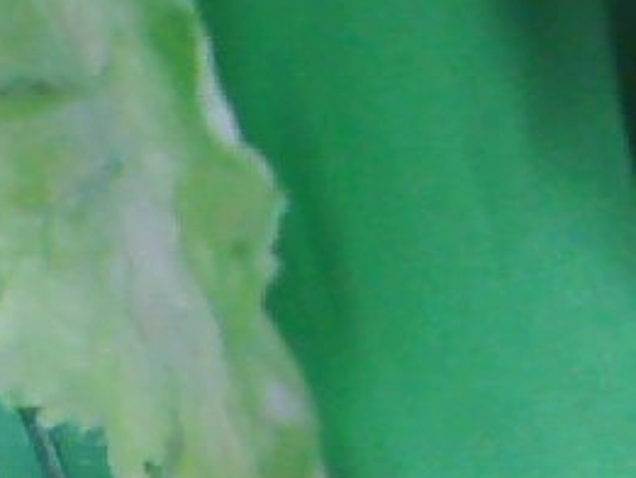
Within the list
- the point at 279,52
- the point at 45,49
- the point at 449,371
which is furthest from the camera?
the point at 449,371

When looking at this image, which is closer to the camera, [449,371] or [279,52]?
[279,52]

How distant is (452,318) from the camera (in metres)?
0.19

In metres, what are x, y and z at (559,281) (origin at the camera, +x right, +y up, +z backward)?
(0.036, -0.006, -0.191)

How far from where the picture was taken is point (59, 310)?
172 millimetres

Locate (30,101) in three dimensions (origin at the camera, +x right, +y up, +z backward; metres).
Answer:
(-0.037, 0.018, -0.152)

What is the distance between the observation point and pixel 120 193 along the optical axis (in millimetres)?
153

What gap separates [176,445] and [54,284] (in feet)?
0.10

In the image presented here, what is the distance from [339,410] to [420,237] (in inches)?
1.24

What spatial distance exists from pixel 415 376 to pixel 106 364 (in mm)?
50

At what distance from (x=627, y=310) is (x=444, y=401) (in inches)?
1.23

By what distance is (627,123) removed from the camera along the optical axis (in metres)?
0.18

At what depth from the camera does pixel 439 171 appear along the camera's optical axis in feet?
0.59

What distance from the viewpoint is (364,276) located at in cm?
18.7

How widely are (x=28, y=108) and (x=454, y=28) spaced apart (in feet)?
0.20

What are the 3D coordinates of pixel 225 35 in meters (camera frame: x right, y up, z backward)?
(-0.013, 0.029, -0.169)

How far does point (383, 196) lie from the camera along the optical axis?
182 mm

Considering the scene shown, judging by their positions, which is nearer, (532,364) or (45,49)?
(45,49)

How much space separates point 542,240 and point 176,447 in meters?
0.06

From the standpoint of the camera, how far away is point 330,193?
0.18 m

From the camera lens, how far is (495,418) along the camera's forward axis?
0.655ft

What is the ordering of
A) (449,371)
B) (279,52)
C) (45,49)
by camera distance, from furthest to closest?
1. (449,371)
2. (279,52)
3. (45,49)
